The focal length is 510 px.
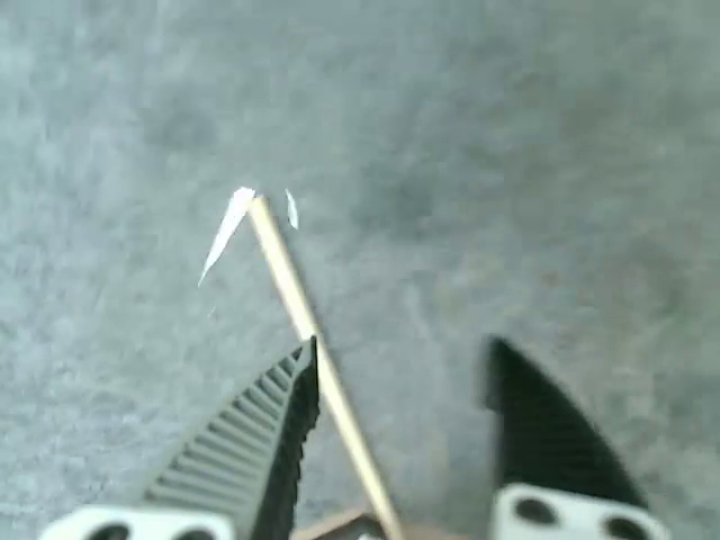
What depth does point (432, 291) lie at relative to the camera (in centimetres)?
16.5

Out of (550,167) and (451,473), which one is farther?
(451,473)

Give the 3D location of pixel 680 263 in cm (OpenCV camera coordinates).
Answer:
(10.2, -0.1, 15.8)

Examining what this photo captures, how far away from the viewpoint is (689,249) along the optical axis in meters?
0.155

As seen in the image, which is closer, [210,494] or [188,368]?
[210,494]

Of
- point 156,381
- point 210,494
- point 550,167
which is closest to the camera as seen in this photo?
point 210,494

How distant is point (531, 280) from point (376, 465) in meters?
0.109

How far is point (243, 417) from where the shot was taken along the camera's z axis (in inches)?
3.78

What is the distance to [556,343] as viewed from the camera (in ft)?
0.582

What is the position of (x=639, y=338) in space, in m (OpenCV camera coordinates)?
(0.099, 0.025, 0.176)

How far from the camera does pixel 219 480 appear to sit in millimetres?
82

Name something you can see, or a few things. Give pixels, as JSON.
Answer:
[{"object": "pale scrap", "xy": [226, 231]}]

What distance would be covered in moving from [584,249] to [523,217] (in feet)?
0.076

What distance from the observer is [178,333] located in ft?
0.587

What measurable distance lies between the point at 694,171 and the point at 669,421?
108 millimetres

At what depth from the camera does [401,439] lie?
20.9 cm

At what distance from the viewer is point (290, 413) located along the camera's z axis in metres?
0.101

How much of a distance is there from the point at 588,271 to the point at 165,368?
5.86 inches
